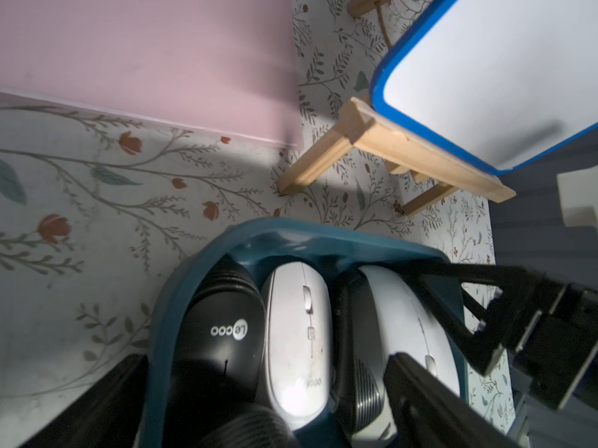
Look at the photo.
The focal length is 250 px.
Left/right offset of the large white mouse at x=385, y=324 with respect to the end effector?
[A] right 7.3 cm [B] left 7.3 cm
[A]
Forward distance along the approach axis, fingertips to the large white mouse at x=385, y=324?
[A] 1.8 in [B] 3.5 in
[A]
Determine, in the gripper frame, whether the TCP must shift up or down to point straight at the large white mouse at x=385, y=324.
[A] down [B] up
[A]
